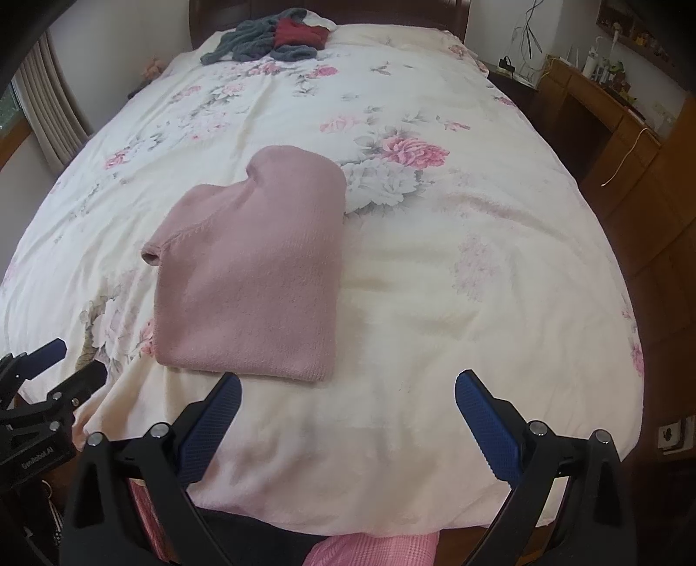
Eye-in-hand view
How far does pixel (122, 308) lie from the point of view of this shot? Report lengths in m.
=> 0.285 m, roughly.
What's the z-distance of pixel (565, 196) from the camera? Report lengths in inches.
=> Roughly 15.1 in.
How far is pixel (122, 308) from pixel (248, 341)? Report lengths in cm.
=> approx 24.5 cm
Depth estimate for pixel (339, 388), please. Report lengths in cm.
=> 25.0 cm from the camera.
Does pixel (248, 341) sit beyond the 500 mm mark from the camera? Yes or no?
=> no
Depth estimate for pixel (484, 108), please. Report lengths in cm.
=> Roughly 56.2 cm.
